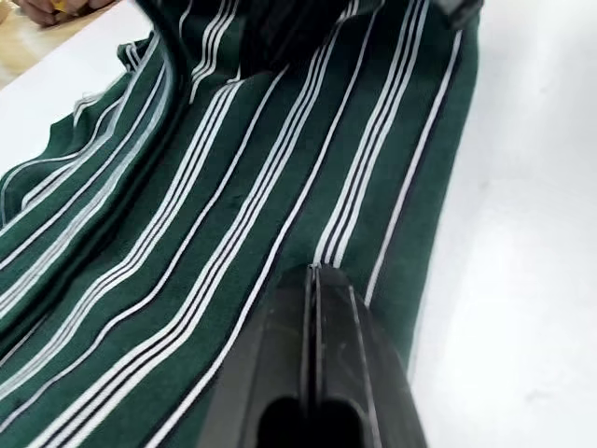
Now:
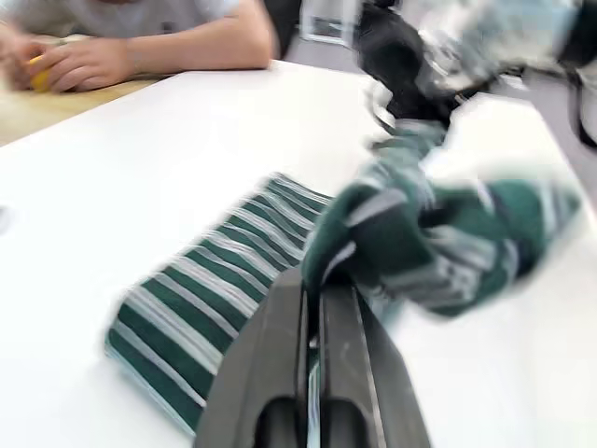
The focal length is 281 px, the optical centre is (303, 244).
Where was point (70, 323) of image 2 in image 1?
out of view
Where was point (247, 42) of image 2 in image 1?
out of view
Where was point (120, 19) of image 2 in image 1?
out of view
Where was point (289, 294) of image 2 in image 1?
on the gripper
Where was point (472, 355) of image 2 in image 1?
out of view
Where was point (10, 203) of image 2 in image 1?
out of view
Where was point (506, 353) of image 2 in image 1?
out of view
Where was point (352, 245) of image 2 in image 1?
moved
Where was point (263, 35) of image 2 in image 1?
out of view
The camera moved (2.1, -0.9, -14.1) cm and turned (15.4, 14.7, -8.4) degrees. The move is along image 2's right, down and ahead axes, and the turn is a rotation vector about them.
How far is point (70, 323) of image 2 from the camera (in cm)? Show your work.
Same point in image 1: out of view, so can't triangulate
Depth ≈ 18.7 cm
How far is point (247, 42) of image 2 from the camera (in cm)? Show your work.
Same point in image 1: out of view, so can't triangulate
Depth ≈ 54.5 cm
